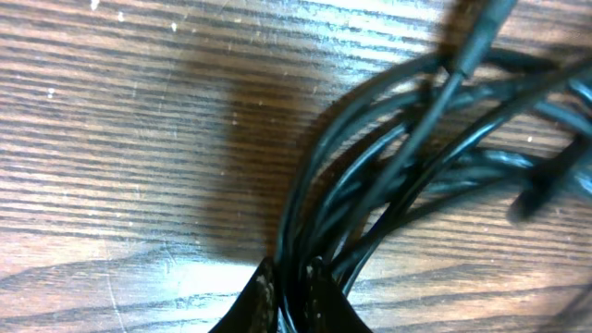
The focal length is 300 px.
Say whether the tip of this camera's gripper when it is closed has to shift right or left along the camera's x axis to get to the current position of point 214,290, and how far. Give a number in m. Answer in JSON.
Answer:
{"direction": "left", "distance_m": 0.028}

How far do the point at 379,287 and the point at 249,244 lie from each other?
1.94 inches

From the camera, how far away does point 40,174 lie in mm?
88

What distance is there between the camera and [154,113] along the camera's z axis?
0.086 metres

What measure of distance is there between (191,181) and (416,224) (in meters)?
0.074

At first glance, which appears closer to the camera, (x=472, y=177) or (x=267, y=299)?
(x=267, y=299)

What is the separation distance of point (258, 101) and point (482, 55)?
2.58 inches

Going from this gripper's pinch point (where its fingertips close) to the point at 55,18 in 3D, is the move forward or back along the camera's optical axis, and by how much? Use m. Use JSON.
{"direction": "back", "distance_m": 0.018}

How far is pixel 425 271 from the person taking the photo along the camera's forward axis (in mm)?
107

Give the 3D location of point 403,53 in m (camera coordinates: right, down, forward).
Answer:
(0.030, -0.032, 0.085)

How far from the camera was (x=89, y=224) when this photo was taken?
9.4cm

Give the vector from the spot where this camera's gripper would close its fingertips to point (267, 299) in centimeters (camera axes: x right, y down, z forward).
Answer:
(-0.6, -0.3, -2.6)

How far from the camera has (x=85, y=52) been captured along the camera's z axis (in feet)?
0.263

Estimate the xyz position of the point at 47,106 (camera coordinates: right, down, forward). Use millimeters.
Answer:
(-70, -17, 83)

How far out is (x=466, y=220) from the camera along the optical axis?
102 mm

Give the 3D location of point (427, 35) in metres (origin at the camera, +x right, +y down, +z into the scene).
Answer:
(0.037, -0.037, 0.084)

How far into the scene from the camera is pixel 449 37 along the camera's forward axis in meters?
0.085

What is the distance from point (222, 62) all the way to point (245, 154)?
0.088 feet

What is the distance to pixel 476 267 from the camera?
10.8 centimetres

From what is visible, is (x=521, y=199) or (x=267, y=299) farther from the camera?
(x=521, y=199)

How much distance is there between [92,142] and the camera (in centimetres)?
8.7

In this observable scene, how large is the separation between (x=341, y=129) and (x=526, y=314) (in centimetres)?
10.5

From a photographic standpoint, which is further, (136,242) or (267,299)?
(136,242)

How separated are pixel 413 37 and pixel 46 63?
0.101m

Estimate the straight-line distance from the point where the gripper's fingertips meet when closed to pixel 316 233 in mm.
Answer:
14
